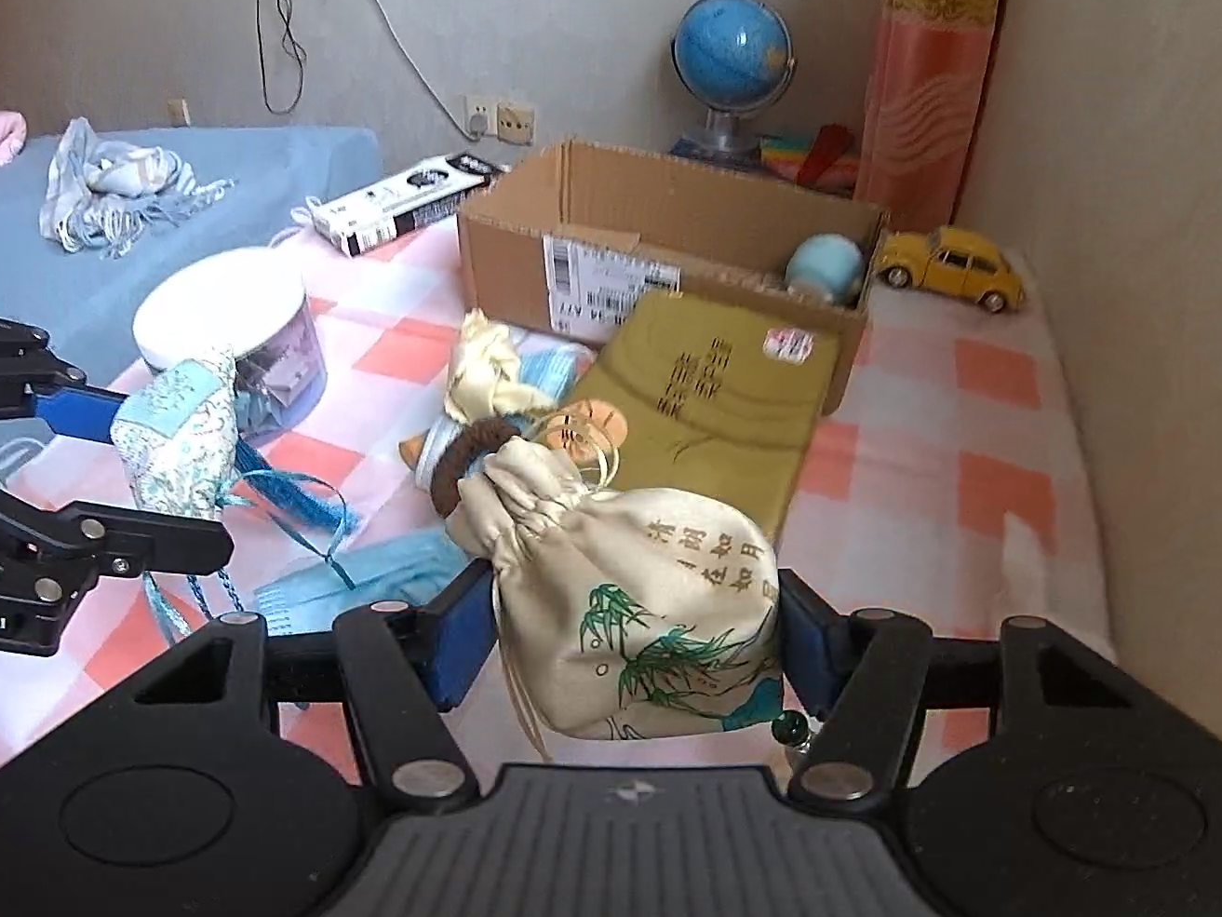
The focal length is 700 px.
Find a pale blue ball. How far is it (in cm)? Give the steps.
Location: (826, 268)
Endpoints: (793, 256), (863, 277)
Apparent span = sqrt((863 - 793)^2 + (277 - 256)^2) = 73 px
Physical span ≈ 4.3 cm
Distance = focal length * physical span / apparent span = 700 * 4.3 / 73 = 41.2 cm
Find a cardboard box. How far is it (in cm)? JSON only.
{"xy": [651, 209], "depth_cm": 46.4}
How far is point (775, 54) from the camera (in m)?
1.020
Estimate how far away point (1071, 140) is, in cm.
44.5
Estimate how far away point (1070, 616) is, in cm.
26.0
